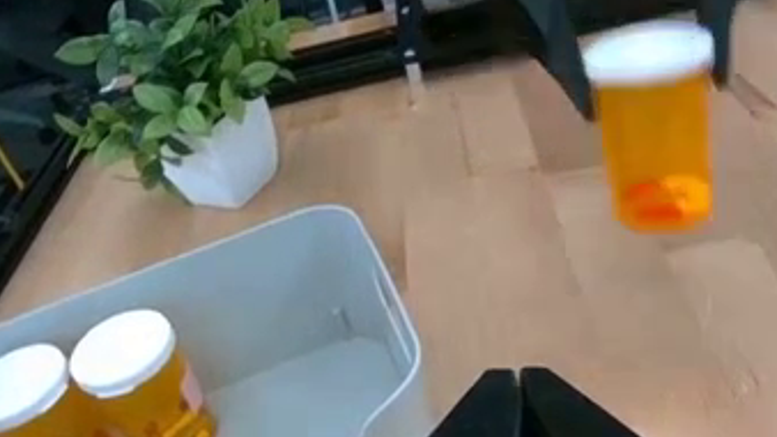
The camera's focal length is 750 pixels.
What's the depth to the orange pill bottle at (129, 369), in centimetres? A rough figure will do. That's 32 cm.
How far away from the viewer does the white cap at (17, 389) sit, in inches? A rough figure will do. Maybe 13 in.
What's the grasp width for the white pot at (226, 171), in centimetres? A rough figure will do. I'd say 7 cm.
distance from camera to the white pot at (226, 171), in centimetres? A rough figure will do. Approximately 50 cm.
